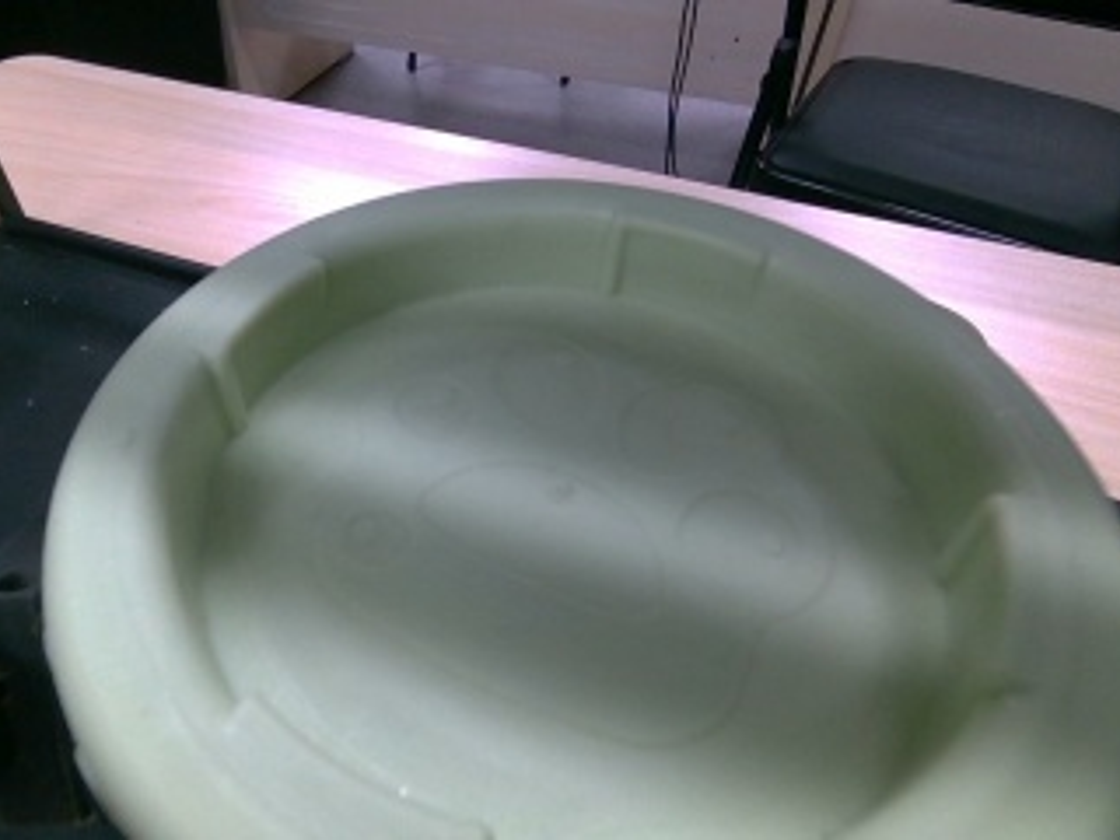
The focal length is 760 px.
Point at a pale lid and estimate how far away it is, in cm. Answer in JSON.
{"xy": [593, 526], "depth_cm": 8.8}
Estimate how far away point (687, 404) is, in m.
0.102
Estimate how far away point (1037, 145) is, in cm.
87.5
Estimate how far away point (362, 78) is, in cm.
188.6
